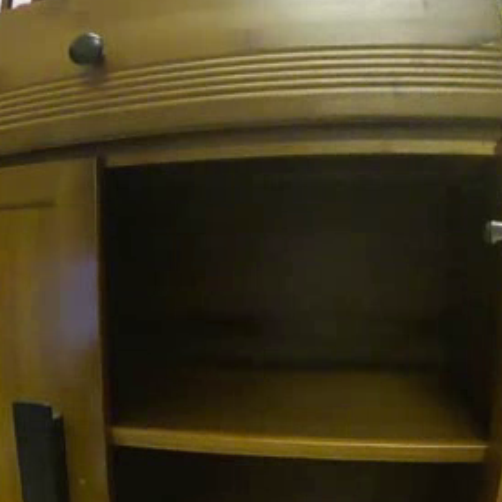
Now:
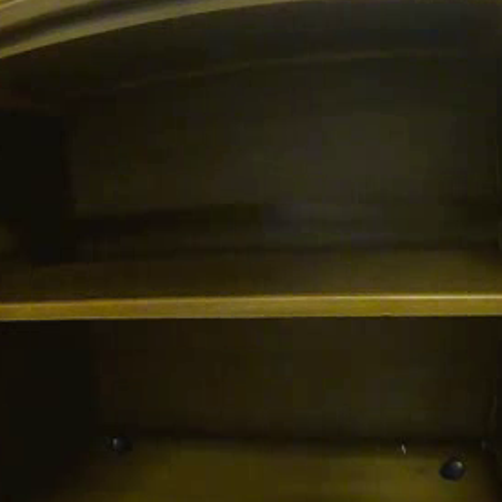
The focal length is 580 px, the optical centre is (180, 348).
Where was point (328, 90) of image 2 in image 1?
[291, 207]
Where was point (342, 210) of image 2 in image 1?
[294, 322]
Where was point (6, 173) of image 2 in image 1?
out of view
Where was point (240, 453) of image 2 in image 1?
out of view
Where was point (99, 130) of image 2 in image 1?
hidden
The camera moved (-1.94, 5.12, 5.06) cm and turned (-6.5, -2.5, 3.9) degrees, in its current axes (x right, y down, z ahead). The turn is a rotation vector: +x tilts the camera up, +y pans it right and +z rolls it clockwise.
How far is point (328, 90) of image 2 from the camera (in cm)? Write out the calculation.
Match in image 1: (291, 207)
Lens distortion: too large to triangulate
Depth by eye ≈ 54.7 cm
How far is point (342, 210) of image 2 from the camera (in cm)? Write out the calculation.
Match in image 1: (294, 322)
Lens distortion: too large to triangulate
Depth by eye ≈ 59.0 cm
